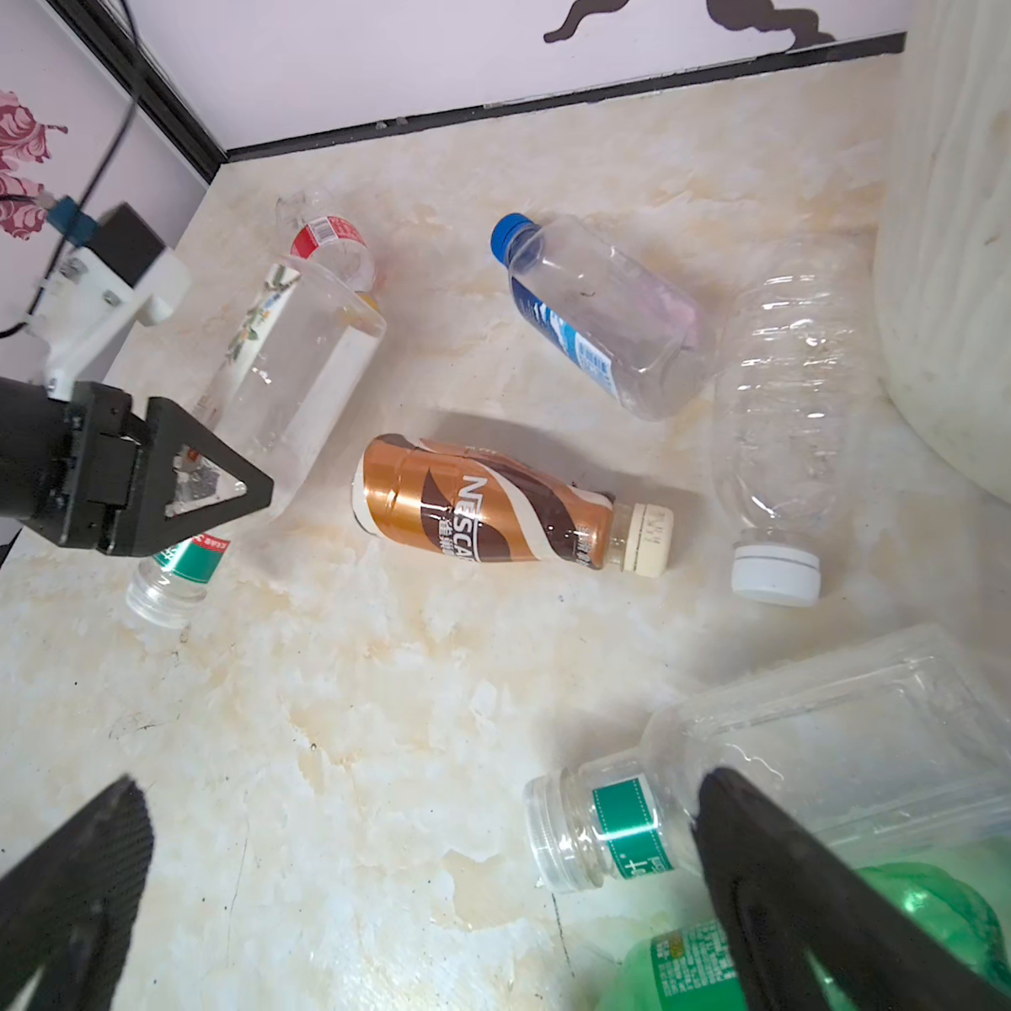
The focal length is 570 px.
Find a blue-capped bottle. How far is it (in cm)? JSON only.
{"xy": [621, 321], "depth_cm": 28.6}
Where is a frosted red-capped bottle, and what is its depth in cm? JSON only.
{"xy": [318, 233], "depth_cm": 42.6}
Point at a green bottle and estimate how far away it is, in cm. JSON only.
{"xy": [676, 974], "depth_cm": 18.9}
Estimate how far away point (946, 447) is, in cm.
24.3
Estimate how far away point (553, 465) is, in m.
0.335
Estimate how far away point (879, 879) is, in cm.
18.8
